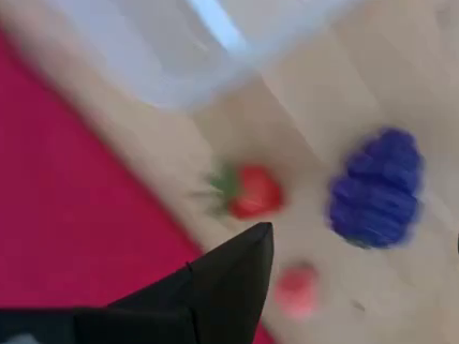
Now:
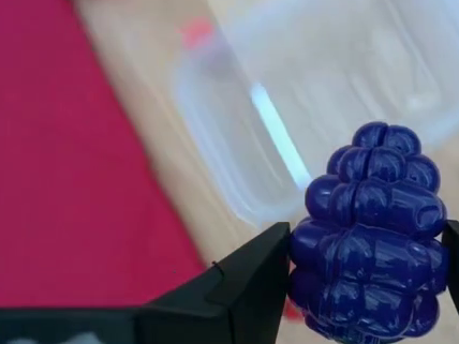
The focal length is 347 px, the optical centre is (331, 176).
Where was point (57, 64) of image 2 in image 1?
out of view
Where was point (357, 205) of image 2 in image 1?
moved
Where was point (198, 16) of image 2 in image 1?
out of view
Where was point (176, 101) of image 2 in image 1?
out of view
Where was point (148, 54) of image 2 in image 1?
out of view
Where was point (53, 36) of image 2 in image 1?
out of view
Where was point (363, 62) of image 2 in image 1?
out of view
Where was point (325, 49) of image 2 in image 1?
out of view
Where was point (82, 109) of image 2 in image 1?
out of view
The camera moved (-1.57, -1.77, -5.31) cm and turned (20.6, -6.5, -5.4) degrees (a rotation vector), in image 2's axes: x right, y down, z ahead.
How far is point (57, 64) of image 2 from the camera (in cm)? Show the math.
Match in image 1: out of view, so can't triangulate
Depth by eye ≈ 27.6 cm
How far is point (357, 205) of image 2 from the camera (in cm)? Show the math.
Match in image 1: it moved, so can't triangulate
Depth by eye ≈ 9.3 cm
